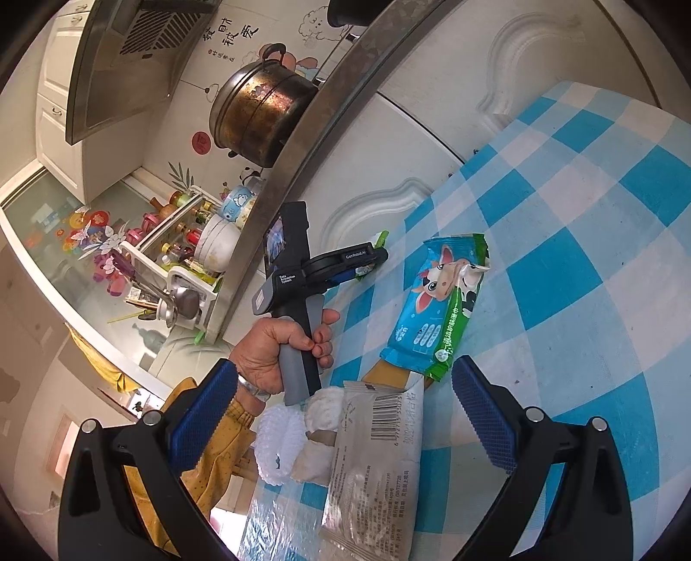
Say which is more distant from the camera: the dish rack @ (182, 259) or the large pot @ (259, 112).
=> dish rack
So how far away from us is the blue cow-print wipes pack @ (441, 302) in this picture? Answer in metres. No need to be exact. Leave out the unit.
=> 0.19
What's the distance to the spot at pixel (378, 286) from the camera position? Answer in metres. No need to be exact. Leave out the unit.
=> 0.34
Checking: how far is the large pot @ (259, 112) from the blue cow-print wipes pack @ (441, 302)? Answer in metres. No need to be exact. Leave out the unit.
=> 0.52
